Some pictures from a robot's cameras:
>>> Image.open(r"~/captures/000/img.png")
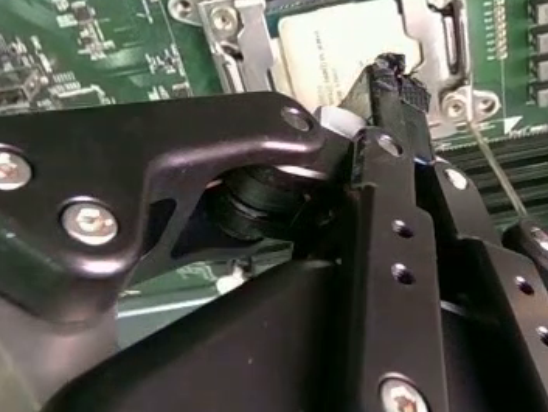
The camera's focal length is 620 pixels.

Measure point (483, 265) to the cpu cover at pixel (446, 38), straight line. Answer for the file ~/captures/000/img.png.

11.6 cm.

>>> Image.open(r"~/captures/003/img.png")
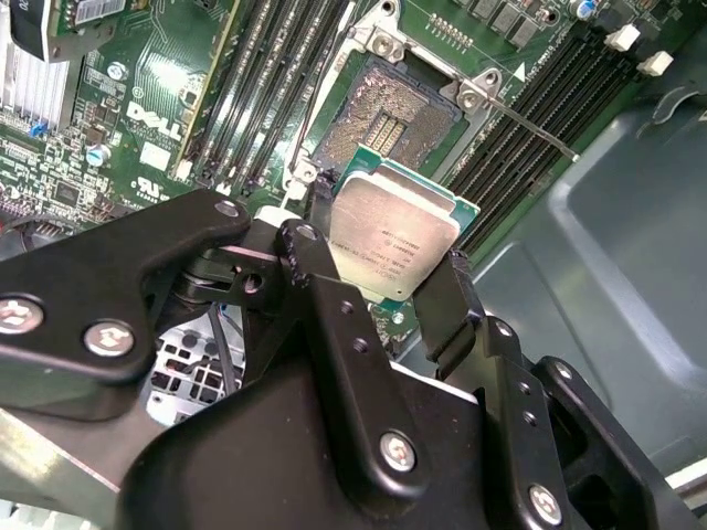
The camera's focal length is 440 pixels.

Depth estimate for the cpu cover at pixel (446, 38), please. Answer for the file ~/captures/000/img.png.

19.0 cm.

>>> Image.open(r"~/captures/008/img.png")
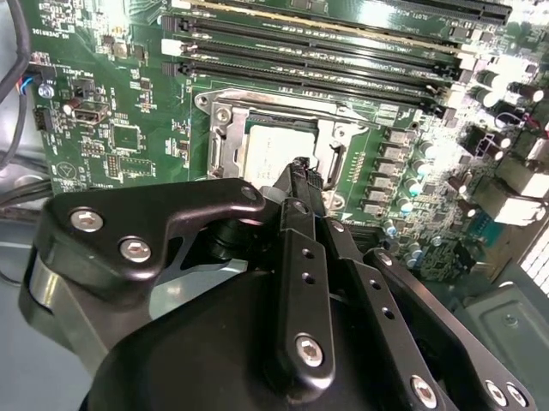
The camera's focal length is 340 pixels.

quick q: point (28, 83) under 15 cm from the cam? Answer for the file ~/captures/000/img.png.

No.

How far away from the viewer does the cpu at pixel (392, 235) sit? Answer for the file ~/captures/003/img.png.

14.5 cm.

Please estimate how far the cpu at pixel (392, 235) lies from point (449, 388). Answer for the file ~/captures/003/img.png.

6.2 cm.

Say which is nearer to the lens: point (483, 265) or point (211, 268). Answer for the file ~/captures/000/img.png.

Point (483, 265).

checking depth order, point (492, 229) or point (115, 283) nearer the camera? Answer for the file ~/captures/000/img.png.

Point (115, 283).

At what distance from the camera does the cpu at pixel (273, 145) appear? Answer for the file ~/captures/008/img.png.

20.1 cm.

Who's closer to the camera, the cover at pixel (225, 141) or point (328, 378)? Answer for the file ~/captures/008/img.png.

Point (328, 378).

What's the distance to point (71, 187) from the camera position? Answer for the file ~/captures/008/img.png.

22.4 cm.

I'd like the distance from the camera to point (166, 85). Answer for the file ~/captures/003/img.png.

20.1 cm.

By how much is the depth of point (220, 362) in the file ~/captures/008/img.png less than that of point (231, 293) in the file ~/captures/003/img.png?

4.2 cm.

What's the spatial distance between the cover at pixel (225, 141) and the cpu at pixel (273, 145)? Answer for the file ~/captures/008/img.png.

2.8 cm.

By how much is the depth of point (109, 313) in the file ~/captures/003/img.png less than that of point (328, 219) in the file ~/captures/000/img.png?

4.5 cm.

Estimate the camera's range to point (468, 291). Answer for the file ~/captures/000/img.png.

9.8 cm.

